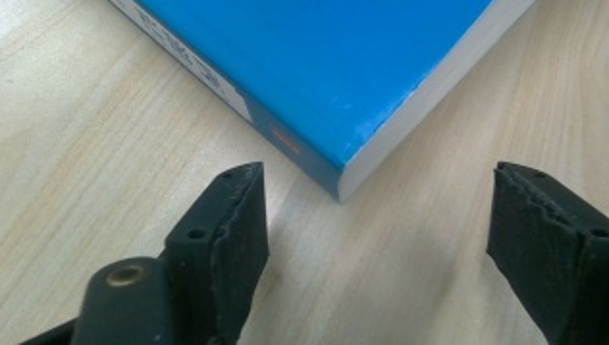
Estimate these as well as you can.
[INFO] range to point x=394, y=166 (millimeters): 128
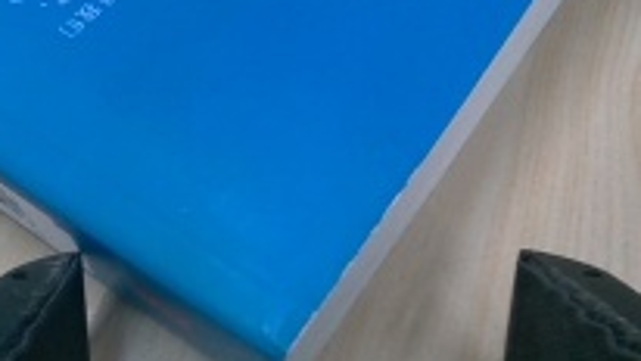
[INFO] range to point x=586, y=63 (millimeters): 148
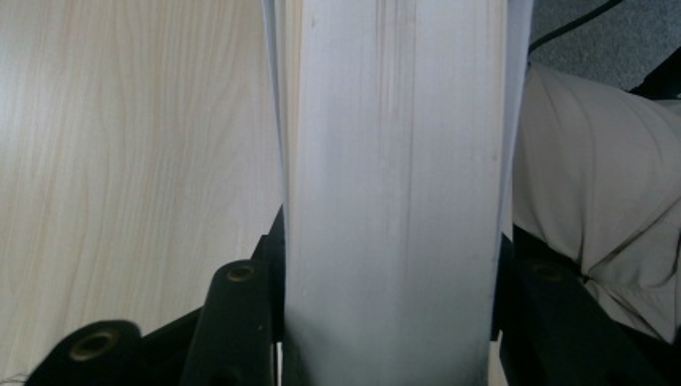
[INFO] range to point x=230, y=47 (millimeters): 323
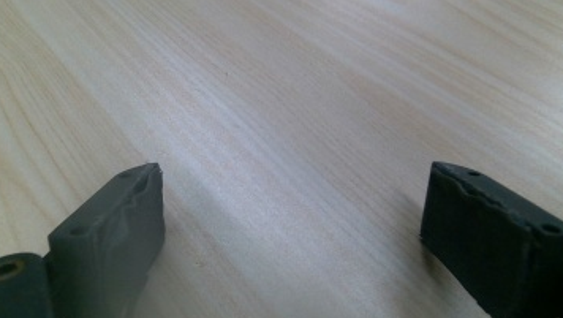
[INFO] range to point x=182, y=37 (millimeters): 143
